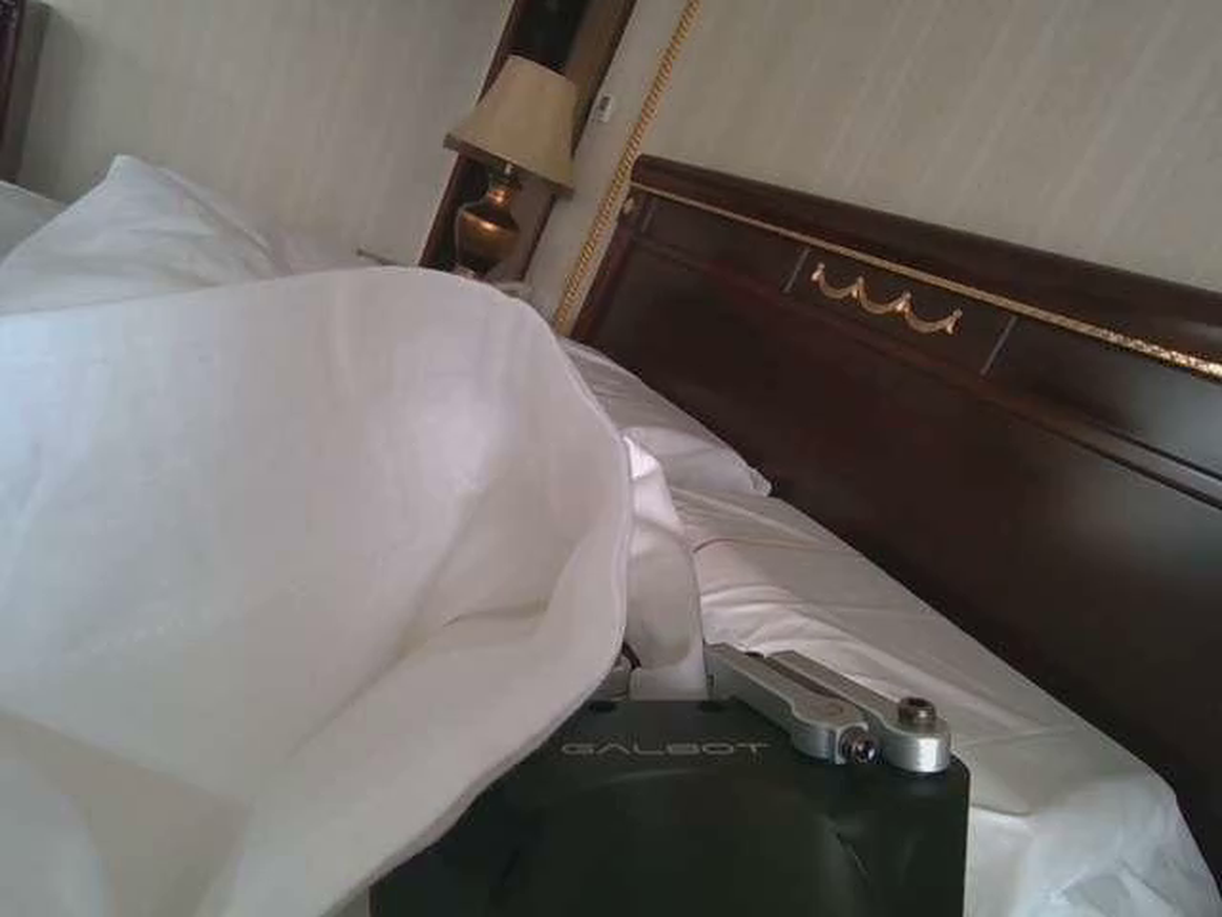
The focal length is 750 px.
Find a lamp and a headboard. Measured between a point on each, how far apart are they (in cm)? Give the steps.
Lamp: pixel (520, 128), depth ≈ 224.1 cm
Headboard: pixel (995, 411), depth ≈ 113.8 cm
Offset in the image plane ≈ 125.8 cm
Depth offset = 224.1 − 113.8 = 110.3 cm
Distance = √(offset in the image plane² + depth offset²) = √(125.8² + 110.3²) = 167.3 cm
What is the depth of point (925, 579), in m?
1.187
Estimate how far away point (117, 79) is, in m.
2.865
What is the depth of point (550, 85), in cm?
225.4
